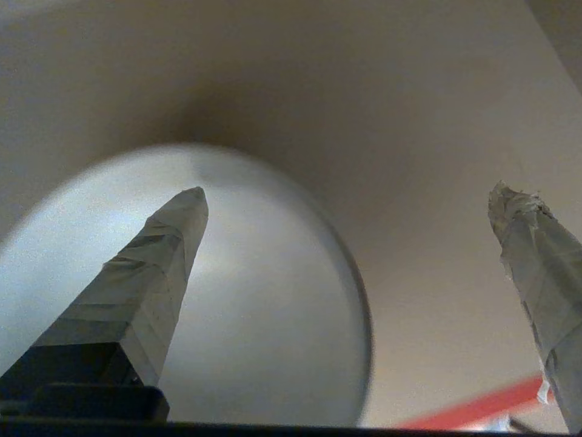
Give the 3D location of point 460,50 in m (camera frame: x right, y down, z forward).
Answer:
(0.088, -0.087, 0.195)

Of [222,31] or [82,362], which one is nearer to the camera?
[82,362]

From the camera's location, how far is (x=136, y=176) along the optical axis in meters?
0.144

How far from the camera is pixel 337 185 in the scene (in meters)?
0.192

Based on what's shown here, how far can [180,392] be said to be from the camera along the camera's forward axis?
0.171m

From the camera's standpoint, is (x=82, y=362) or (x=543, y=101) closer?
(x=82, y=362)

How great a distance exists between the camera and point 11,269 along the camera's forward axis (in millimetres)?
132

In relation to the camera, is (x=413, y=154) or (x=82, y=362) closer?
(x=82, y=362)

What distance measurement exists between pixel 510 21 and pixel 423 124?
0.070 metres

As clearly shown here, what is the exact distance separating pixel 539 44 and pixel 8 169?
0.278m

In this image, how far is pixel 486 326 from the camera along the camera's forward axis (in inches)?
6.38

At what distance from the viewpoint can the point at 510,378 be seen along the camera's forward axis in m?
0.155

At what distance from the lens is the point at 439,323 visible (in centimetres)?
16.6

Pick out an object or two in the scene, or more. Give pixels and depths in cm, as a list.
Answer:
- dish [270,316]: 16.9 cm

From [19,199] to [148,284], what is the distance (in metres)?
0.161

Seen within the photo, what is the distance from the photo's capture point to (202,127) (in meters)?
0.204

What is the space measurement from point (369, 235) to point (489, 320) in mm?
64

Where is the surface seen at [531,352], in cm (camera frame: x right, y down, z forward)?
(10.1, 5.7, 15.7)
